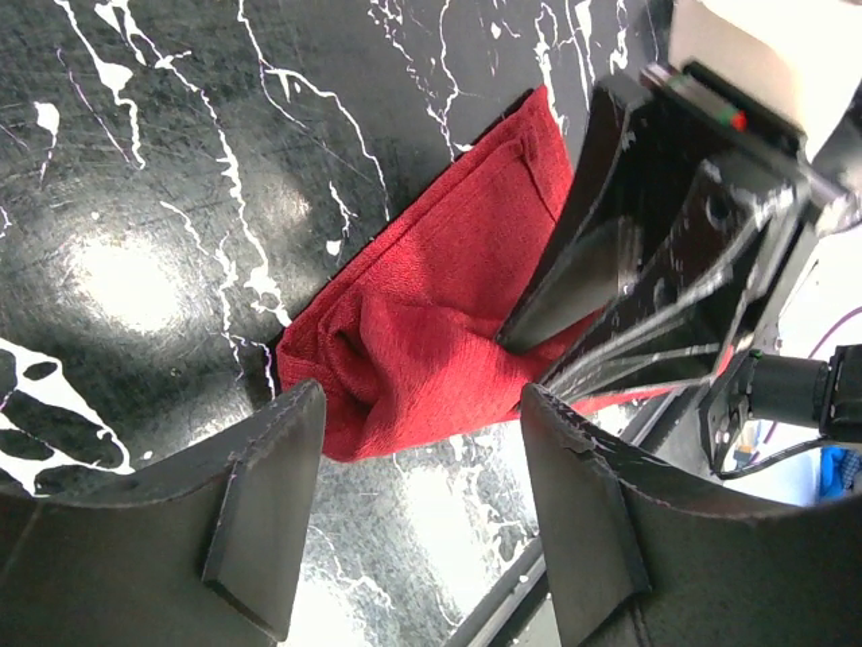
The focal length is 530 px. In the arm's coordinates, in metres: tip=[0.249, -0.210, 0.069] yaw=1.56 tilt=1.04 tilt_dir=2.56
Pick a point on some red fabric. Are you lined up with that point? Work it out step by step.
Red fabric: pixel (402, 353)
Going straight down, the gripper lands at: (335, 377)
Error right in the image ≈ 0.014 m
Error up in the image ≈ 0.009 m
Image right, in the arm's axes = (cos(yaw), sin(yaw)) = (cos(1.56), sin(1.56)) = (0.011, 1.000)
Image up, in the arm's axes = (-sin(yaw), cos(yaw)) = (-1.000, 0.011)
Move = error right × image right + error up × image up = 0.014 × (0.011, 1.000) + 0.009 × (-1.000, 0.011) = (-0.009, 0.014) m
New position = tip + move = (0.249, -0.210) + (-0.009, 0.014) = (0.240, -0.196) m
Length of the move = √((-0.009)² + 0.014²) = 0.017 m
Lined up (within 0.02 m)? 0.017 < 0.02, so yes
